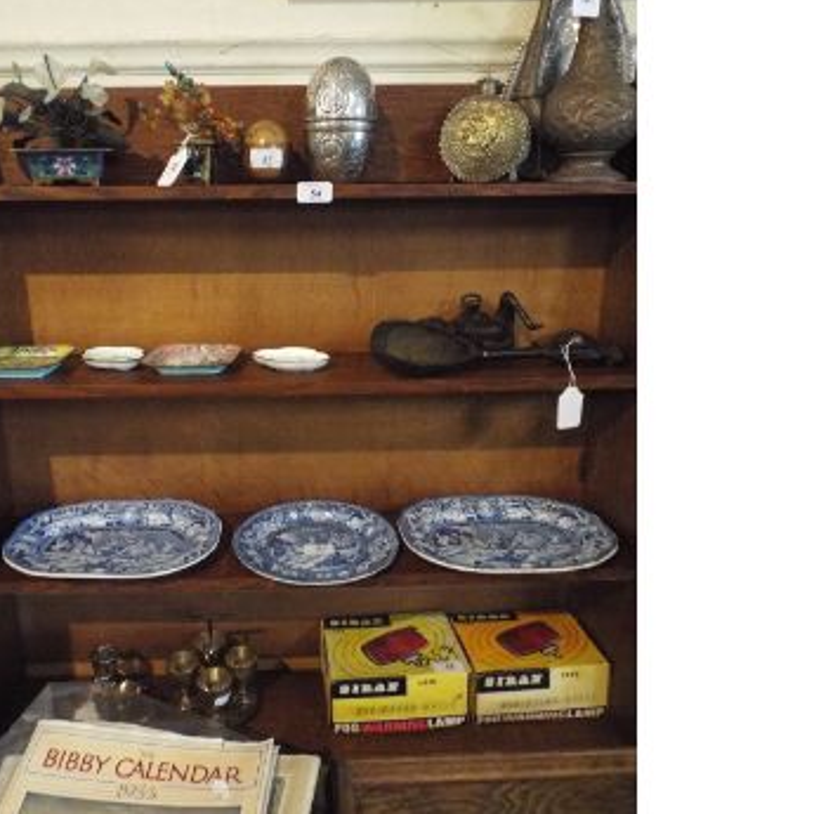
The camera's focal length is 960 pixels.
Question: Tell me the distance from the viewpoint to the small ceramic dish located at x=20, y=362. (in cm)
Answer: Approximately 124.0 cm.

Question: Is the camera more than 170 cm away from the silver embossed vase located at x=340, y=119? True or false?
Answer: False

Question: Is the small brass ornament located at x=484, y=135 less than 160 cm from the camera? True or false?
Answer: True

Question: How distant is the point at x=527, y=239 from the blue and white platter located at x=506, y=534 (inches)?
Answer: It's about 16.2 in.

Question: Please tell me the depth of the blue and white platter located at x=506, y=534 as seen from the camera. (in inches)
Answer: 52.6 in or so.

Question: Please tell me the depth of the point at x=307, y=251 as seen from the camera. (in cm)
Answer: Roughly 134.8 cm from the viewpoint.

